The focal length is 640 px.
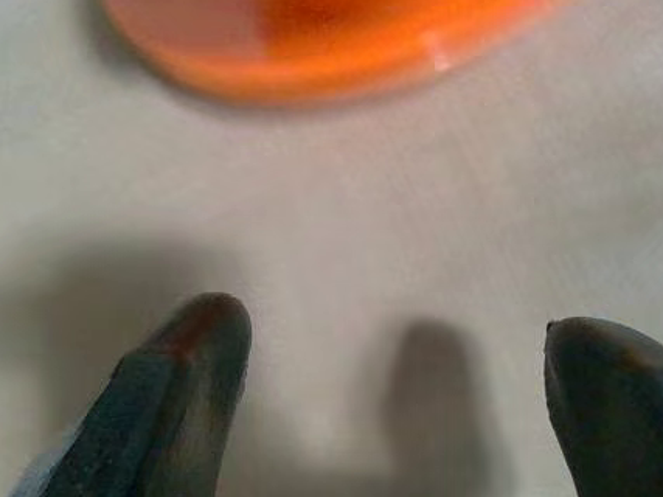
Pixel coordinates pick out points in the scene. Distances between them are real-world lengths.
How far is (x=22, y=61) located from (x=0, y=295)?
105mm

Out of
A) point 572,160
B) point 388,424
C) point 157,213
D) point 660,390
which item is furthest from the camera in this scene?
point 157,213

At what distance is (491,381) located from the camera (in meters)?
0.124

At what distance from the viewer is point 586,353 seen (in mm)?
85

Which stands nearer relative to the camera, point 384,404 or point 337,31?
point 384,404

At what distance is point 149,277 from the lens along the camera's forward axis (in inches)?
6.35

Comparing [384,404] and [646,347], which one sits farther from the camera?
[384,404]

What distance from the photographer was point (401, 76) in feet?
0.577

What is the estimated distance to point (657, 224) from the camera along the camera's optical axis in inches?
5.20

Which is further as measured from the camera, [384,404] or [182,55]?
[182,55]

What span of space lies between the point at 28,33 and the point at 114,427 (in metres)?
0.226

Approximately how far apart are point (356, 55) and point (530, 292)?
0.279ft

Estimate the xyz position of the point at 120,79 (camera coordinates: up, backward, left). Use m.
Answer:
(0.055, -0.211, 0.069)

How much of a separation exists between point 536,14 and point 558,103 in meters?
0.034

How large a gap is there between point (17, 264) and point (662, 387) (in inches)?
6.61

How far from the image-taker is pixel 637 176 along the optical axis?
14.0 centimetres

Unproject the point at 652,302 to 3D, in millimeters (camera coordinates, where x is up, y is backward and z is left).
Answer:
(-11, -123, -64)

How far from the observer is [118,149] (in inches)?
7.60

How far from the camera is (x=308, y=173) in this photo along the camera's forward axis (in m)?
0.167

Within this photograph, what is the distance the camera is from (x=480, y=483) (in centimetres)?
11.4

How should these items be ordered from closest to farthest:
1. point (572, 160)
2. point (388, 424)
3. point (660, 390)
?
point (660, 390)
point (388, 424)
point (572, 160)

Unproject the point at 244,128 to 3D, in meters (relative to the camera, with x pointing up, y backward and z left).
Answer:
(0.034, -0.183, 0.025)
